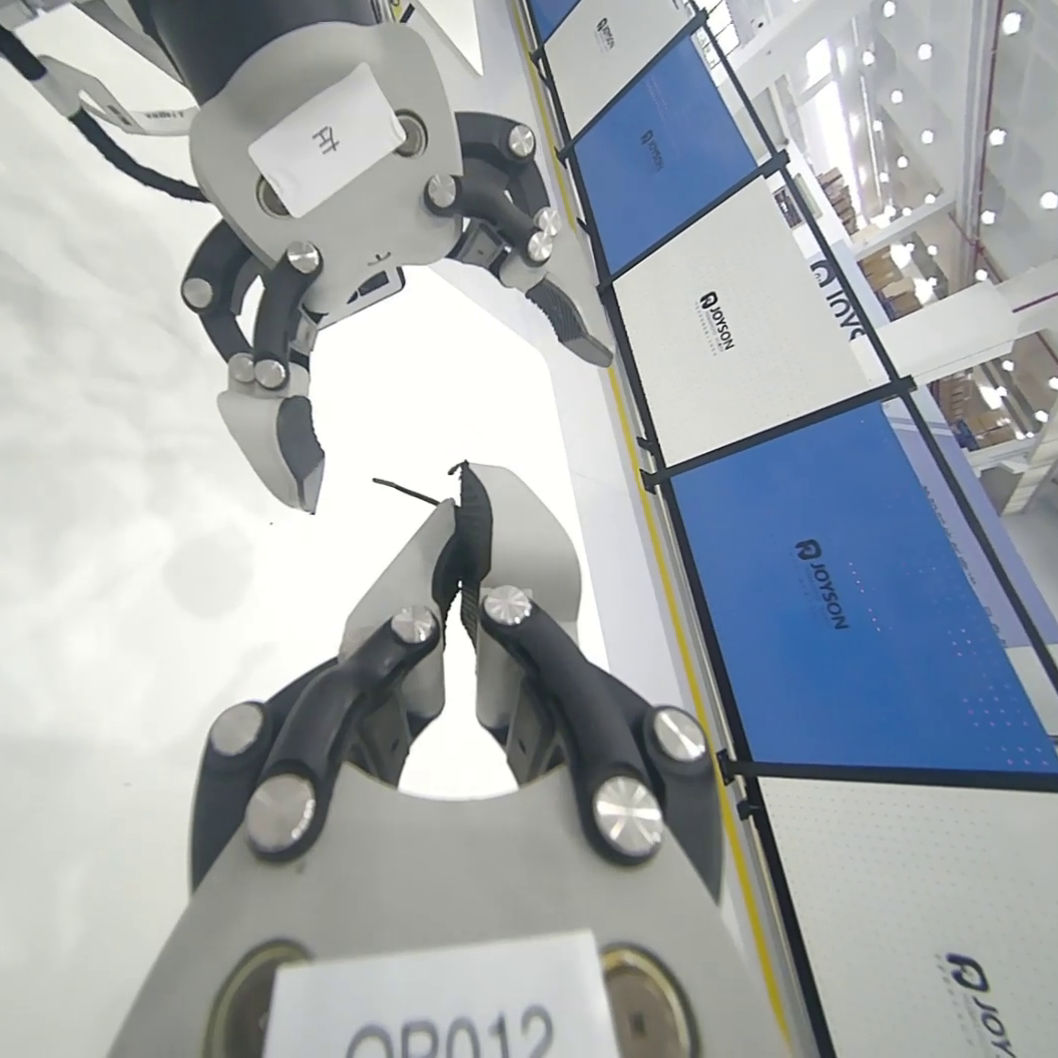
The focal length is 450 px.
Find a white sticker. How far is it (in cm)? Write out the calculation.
Location: (335, 137)
Endpoints: (270, 184), (387, 100)
Apparent span = sqrt((387 - 270)^2 + (184 - 100)^2) = 144 px
Actual span: about 3.8 cm
Distance = focal length * actual span / apparent span = 450 * 3.8 / 144 = 11.9 cm
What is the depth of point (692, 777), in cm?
6.8
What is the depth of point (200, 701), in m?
0.227
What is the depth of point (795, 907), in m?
1.650
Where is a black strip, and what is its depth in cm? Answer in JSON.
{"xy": [891, 391], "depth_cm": 186.8}
